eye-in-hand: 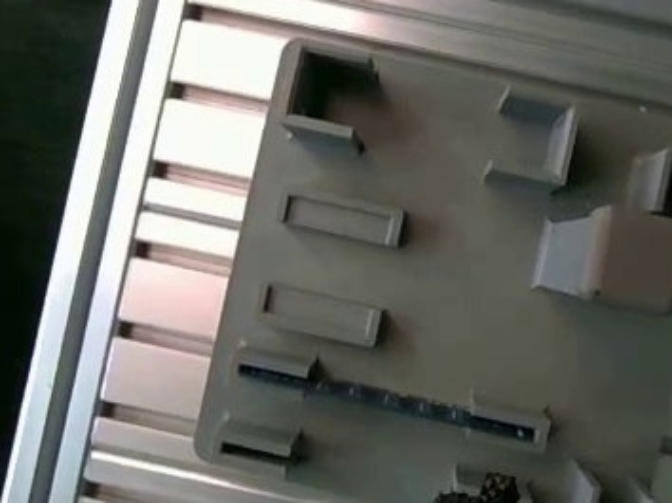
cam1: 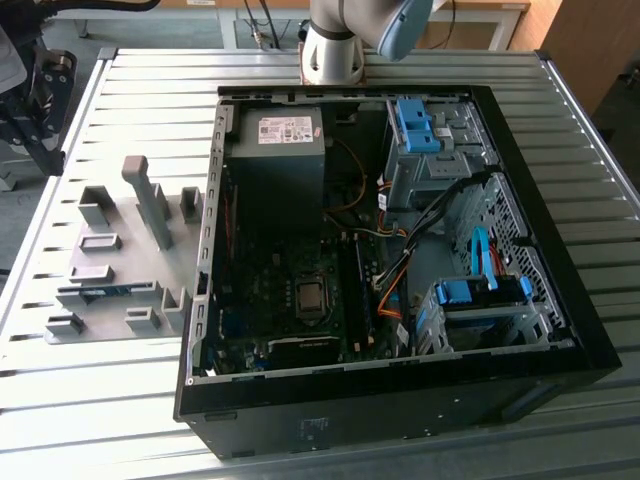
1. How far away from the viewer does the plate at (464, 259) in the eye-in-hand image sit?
approximately 0.355 meters
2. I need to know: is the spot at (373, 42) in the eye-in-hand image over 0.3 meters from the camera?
yes
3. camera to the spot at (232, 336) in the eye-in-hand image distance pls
approximately 0.367 meters
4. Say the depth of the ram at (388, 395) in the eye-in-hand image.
approximately 0.351 meters
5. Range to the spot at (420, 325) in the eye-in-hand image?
approximately 0.357 meters
